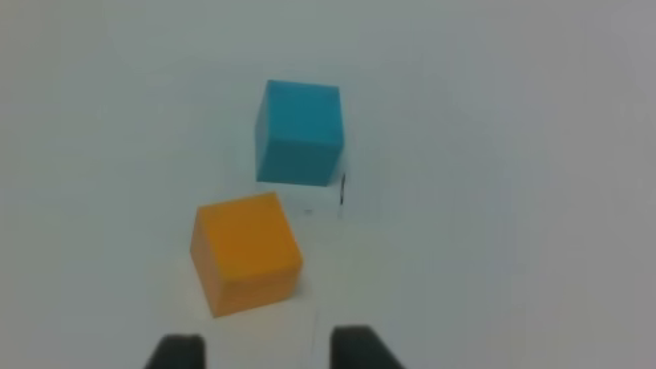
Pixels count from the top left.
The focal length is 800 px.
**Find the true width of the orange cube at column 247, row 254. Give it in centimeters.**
5 centimeters

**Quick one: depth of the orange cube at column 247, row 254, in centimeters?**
37 centimeters

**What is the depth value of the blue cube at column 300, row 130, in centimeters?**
42 centimeters

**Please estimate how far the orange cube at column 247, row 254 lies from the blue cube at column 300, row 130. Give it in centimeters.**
8 centimeters

